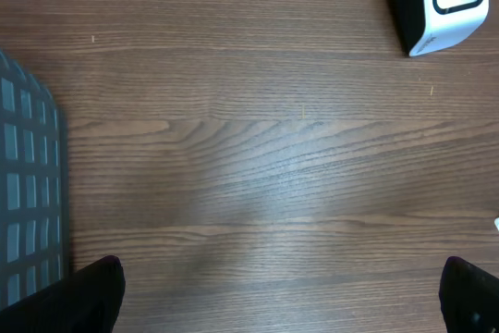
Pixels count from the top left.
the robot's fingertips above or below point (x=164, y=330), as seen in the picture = above
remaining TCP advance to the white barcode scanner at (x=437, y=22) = 32cm
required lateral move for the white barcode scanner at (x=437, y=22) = right
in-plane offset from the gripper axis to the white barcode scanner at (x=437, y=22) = 19cm to the right; 7cm up
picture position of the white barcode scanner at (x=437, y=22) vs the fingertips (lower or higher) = higher
